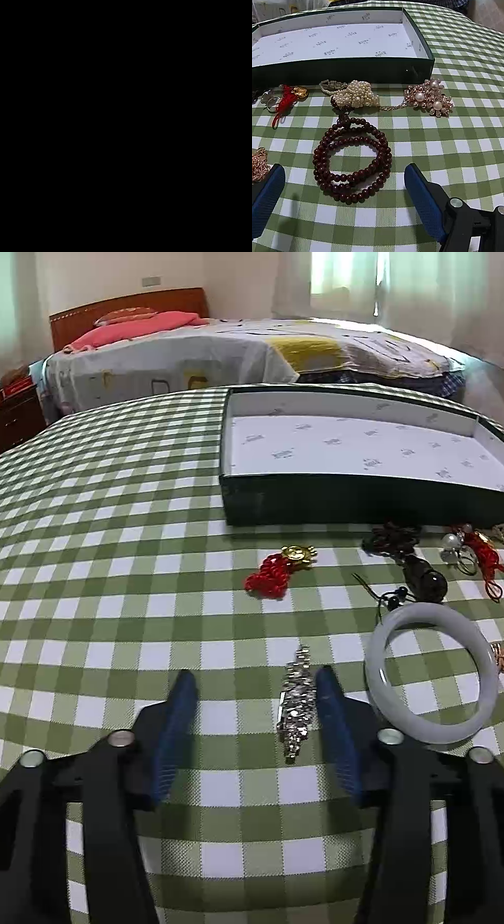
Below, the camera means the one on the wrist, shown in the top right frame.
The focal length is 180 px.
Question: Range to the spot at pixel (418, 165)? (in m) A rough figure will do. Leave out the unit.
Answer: 0.14

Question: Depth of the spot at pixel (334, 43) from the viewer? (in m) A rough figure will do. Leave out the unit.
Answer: 0.27

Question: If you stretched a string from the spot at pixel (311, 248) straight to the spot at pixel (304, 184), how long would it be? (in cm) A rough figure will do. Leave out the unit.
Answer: 5

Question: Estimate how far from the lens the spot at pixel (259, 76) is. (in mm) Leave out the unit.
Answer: 187

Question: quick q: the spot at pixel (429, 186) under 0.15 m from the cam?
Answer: yes

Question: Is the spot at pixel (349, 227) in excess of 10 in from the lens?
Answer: no

